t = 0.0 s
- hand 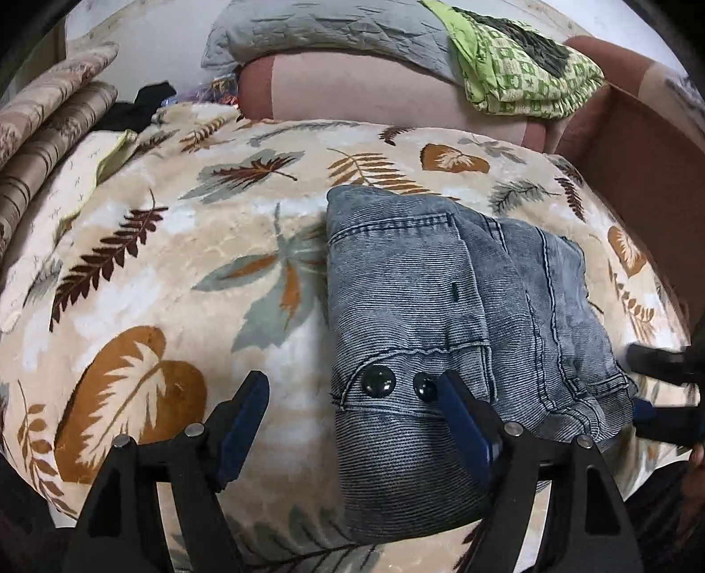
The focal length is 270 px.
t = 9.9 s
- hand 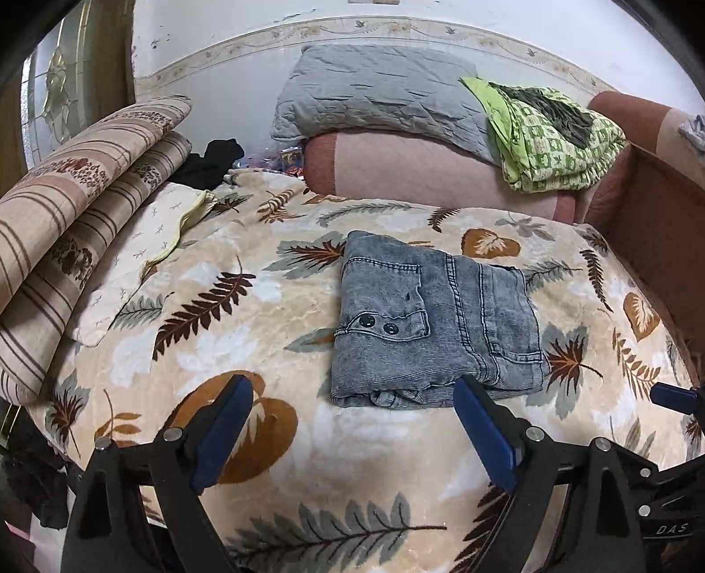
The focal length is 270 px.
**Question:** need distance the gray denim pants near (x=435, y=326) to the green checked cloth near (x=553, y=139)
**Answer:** 60.7 cm

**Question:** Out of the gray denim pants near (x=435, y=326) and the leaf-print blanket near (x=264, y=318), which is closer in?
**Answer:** The gray denim pants

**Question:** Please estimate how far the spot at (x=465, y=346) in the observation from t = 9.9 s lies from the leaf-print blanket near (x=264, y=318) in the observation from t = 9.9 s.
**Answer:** 22.8 cm

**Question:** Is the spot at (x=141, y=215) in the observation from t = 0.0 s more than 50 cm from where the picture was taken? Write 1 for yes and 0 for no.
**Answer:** 0

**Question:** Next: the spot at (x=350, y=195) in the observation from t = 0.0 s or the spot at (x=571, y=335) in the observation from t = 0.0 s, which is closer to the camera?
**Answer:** The spot at (x=571, y=335) in the observation from t = 0.0 s

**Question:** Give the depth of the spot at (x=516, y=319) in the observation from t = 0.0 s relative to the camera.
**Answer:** 13.0 cm

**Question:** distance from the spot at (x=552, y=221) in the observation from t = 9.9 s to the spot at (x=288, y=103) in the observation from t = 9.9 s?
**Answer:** 76.3 cm

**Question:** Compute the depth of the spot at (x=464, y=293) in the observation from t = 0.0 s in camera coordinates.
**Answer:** 13.7 cm

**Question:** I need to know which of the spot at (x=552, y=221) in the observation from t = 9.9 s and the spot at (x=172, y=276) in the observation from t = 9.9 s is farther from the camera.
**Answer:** The spot at (x=552, y=221) in the observation from t = 9.9 s

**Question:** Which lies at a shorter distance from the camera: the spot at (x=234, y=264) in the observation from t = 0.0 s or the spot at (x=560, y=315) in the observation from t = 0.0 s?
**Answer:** The spot at (x=560, y=315) in the observation from t = 0.0 s

